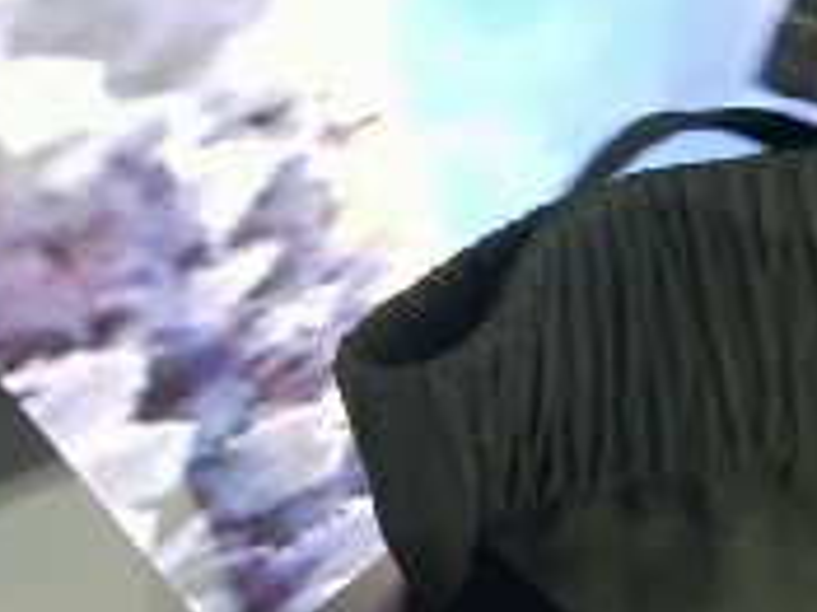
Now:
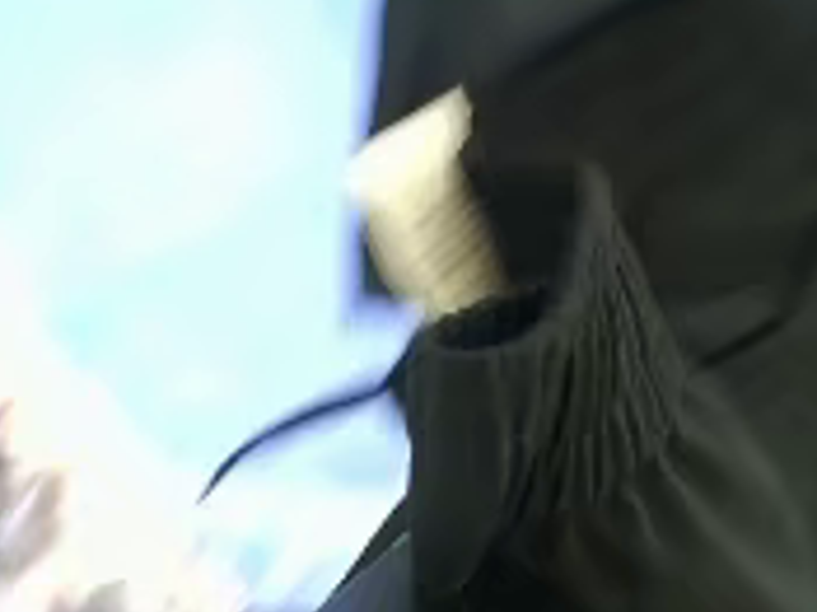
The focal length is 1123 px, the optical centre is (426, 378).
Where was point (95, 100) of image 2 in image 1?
out of view
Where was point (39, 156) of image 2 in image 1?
out of view
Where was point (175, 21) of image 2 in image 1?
out of view
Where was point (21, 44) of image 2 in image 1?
out of view
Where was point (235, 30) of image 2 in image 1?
out of view
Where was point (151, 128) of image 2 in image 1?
out of view
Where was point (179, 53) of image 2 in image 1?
out of view
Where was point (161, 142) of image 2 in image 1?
out of view
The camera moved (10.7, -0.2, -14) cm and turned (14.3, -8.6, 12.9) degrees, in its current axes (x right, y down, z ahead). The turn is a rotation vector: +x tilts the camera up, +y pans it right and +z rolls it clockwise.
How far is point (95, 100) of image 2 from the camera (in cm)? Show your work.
Same point in image 1: out of view, so can't triangulate
Estimated depth ≈ 33.3 cm
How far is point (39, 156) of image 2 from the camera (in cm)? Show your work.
Same point in image 1: out of view, so can't triangulate
Estimated depth ≈ 32.7 cm
